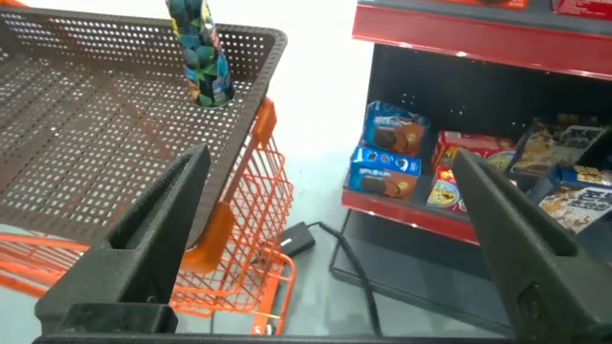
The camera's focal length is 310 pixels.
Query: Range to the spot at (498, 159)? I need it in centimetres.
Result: 65.5cm
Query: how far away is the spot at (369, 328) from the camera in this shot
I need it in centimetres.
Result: 100.8cm
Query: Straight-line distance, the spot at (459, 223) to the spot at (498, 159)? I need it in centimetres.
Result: 16.5cm
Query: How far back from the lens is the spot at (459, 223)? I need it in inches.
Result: 24.8in
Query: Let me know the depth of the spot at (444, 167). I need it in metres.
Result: 0.650m
